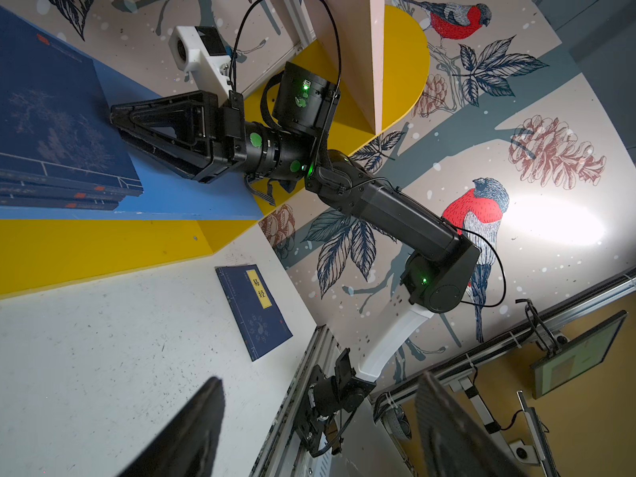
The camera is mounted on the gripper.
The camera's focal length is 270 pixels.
> How far is the spot at pixel column 63, row 122 from where the picture was taken?
193 mm
> Give the depth of the spot at pixel column 562, row 286 relative to the camera.
757 mm
> Compare the spot at pixel column 477, row 66 with the spot at pixel column 180, row 346: which one is closer to the camera?
the spot at pixel column 180, row 346
> Tell me how far into the scene the spot at pixel column 465, row 53 sits, measured from the camera.
720 mm
> Camera distance of the spot at pixel column 130, row 410?
298 mm
> how about the spot at pixel column 293, row 320, is it farther than 1100 mm from the camera
no
> How long would a straight line from the spot at pixel column 465, row 53 to the spot at pixel column 562, row 286 be?
663 mm
